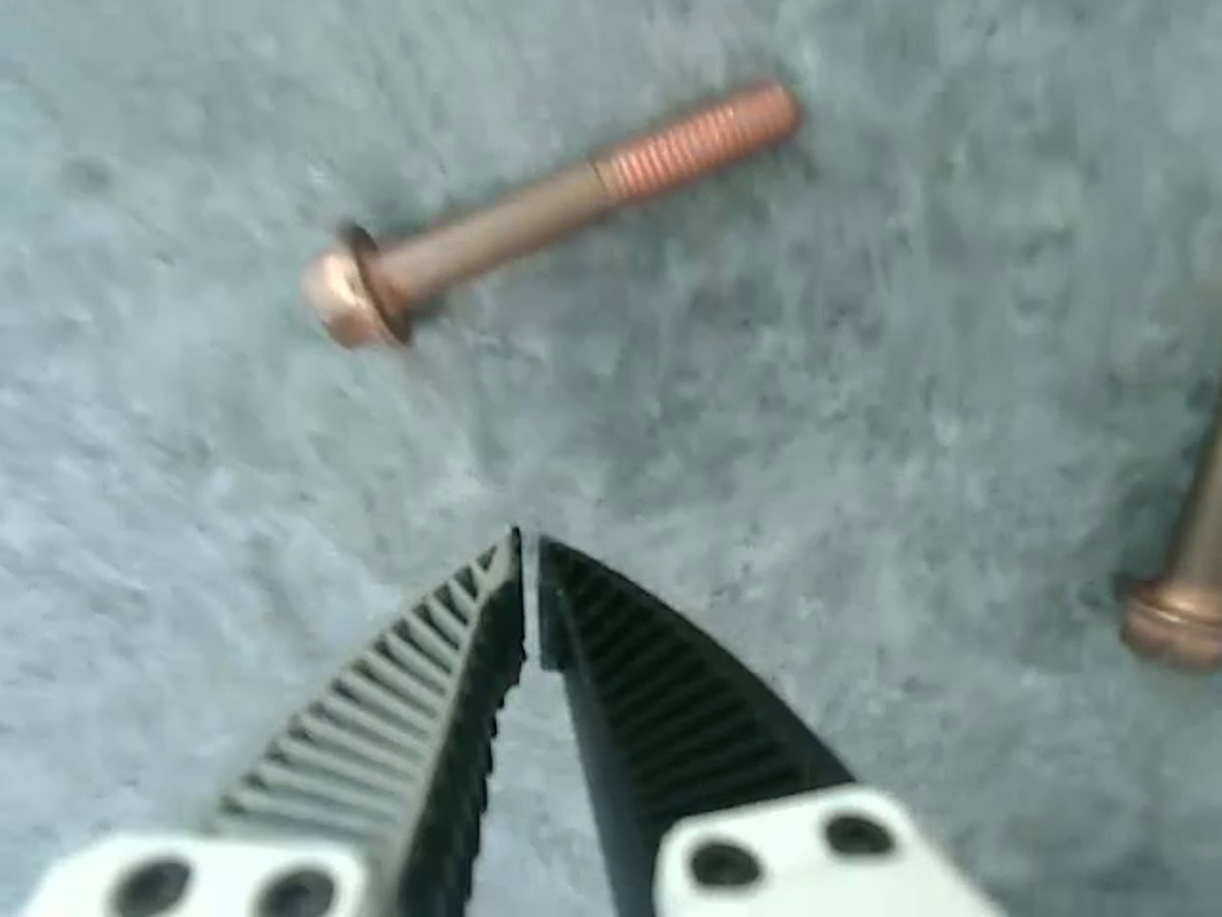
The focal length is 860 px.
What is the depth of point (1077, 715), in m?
0.15
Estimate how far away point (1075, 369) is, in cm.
13.3
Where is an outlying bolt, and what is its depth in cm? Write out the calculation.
Position in the image: (545, 207)
Edges: (311, 305), (763, 150)
Apparent span = √((763 - 311)² + (305 - 150)²) = 478 px
Real span ≈ 7.1 cm
Depth = focal length × real span / apparent span = 860 × 7.1 / 478 = 12.8 cm
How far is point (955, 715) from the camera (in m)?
0.16
